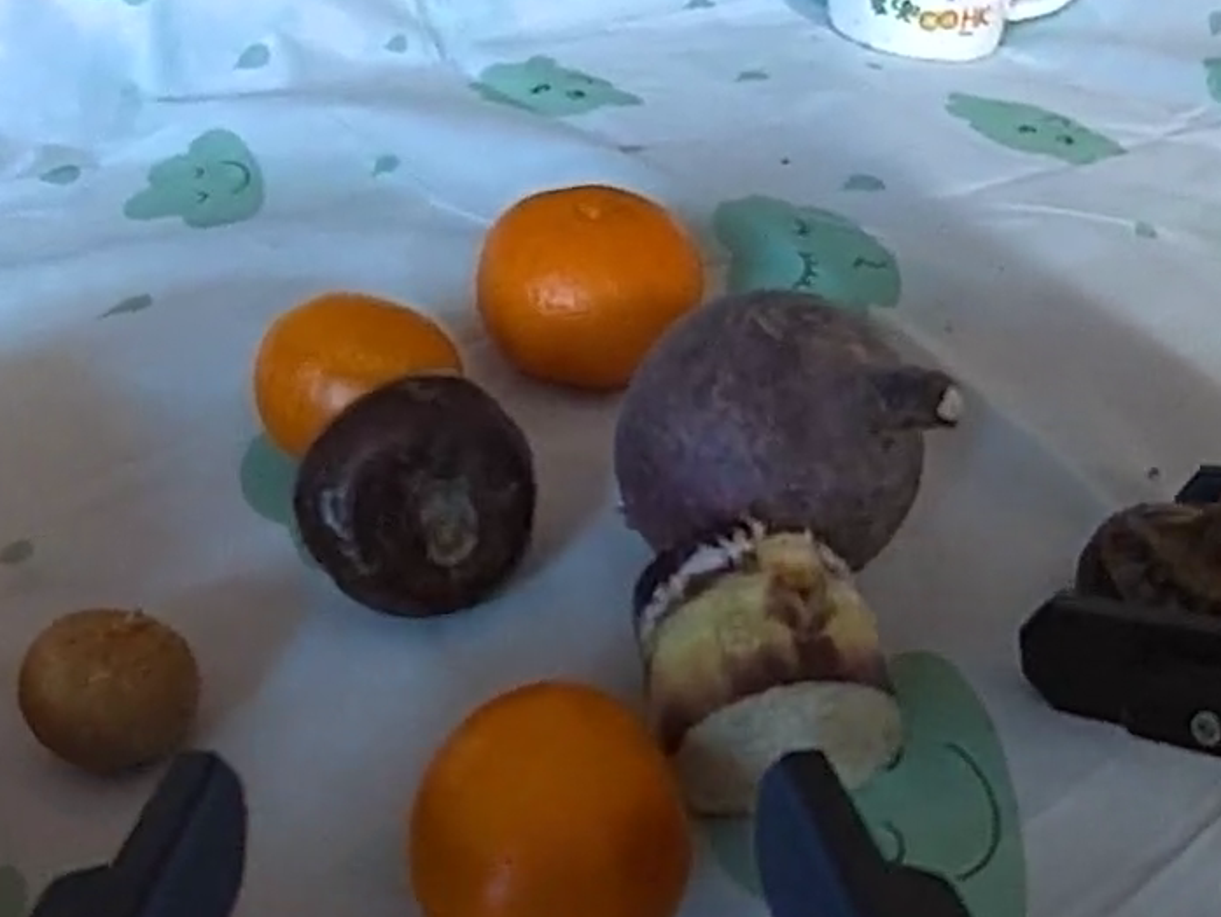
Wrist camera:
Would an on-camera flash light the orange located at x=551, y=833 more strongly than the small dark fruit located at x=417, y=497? Yes.
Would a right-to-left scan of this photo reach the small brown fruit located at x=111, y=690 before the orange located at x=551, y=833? No.
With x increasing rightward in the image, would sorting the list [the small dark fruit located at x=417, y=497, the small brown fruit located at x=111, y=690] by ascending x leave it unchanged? No.
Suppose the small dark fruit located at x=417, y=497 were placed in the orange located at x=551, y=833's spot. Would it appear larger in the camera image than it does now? Yes.
